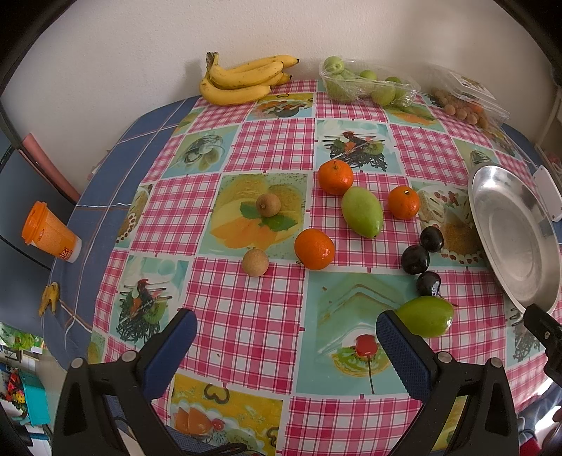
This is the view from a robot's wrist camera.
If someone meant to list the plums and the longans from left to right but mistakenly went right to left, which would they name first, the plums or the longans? The plums.
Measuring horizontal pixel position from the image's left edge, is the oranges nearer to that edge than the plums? Yes.
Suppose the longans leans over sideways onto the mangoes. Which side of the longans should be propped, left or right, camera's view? Right.
